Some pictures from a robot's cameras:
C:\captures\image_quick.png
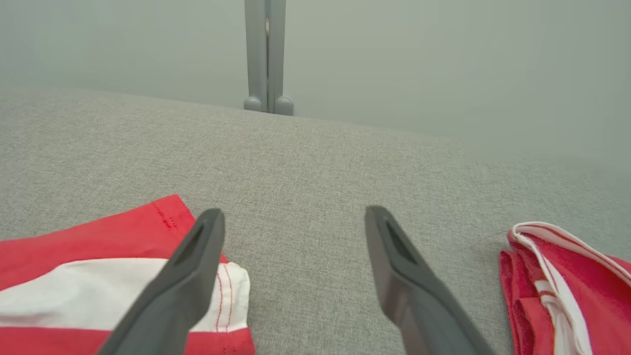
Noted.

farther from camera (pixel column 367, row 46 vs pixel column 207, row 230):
pixel column 367, row 46
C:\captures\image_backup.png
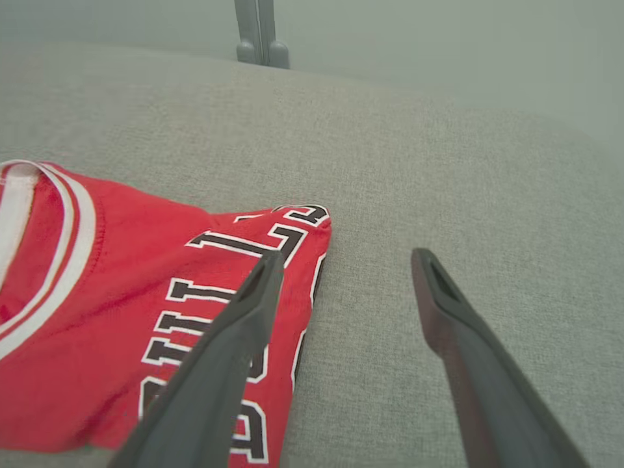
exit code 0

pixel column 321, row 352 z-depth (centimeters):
19.6
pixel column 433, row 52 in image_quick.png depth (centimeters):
65.4
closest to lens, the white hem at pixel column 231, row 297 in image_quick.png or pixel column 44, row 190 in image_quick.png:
white hem at pixel column 231, row 297 in image_quick.png
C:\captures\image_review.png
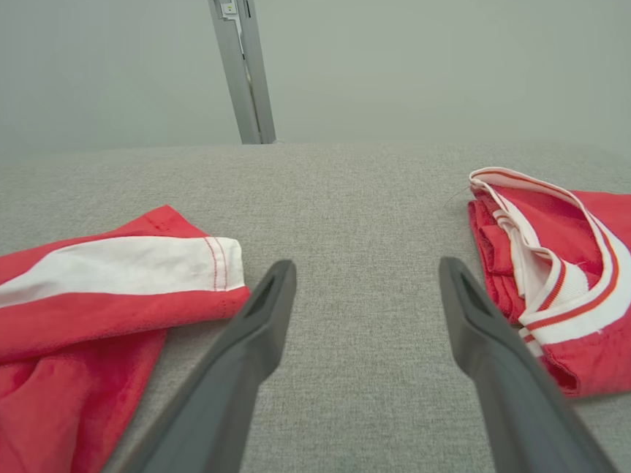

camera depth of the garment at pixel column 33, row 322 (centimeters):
16.5
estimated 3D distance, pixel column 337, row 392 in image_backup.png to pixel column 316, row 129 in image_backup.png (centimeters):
22.8
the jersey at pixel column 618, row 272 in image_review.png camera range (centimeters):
18.0
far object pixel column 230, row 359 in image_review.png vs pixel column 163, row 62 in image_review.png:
pixel column 163, row 62 in image_review.png
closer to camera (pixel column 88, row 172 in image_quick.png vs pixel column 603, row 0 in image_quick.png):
pixel column 88, row 172 in image_quick.png
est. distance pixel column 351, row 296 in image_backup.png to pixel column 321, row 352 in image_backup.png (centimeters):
4.1
